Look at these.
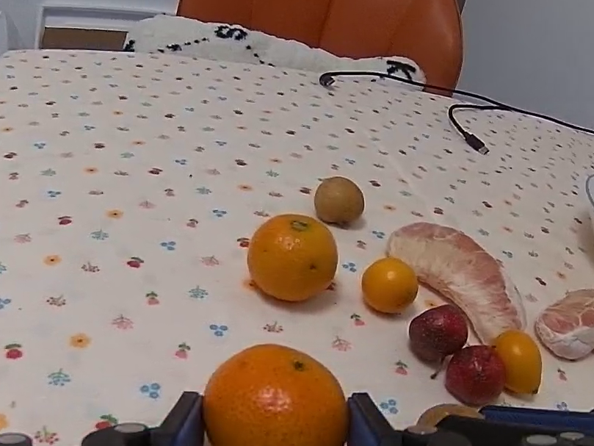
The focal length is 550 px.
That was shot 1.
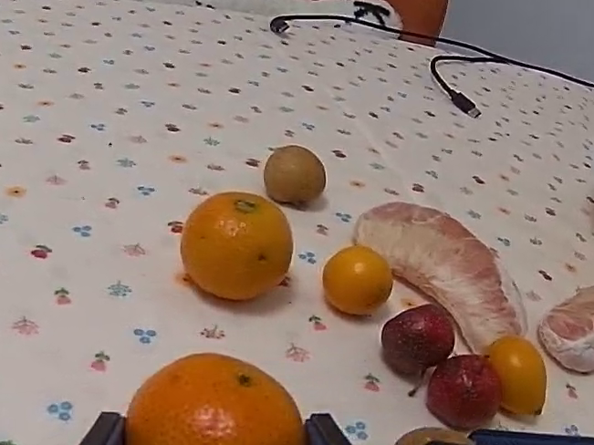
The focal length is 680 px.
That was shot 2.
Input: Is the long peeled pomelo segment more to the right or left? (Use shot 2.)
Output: right
